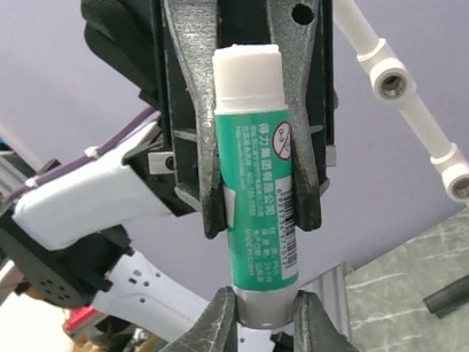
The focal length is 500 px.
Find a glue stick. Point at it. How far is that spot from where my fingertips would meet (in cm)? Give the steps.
Where the fingertips would meet: pixel (272, 301), depth ≈ 14.9 cm
Glue stick: pixel (248, 65), depth ≈ 11.8 cm
Forward = object depth - fingertip depth = 11.8 - 14.9 = -3.1 cm
Right of the fingertips ≈ -0.5 cm
Down from the fingertips ≈ -6.0 cm
Straight-line distance = √(forward² + right² + down²) = √((-3.1)² + (-0.5)² + (-6.0)²) = 6.8 cm
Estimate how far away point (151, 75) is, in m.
0.286
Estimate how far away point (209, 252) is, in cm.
85.3
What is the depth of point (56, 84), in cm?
72.8
